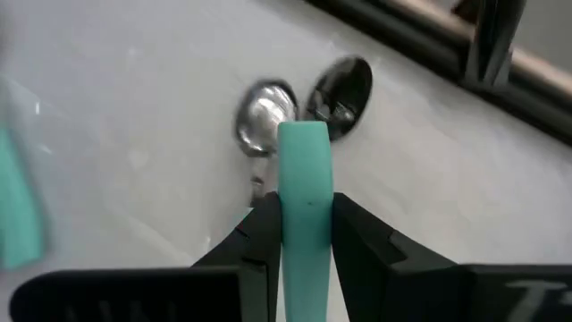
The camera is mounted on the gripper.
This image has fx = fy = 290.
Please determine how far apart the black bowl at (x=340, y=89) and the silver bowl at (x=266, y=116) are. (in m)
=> 0.047
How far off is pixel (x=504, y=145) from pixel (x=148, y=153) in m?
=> 0.228
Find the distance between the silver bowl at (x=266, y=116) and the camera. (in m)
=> 0.182
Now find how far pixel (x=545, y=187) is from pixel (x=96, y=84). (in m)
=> 0.298
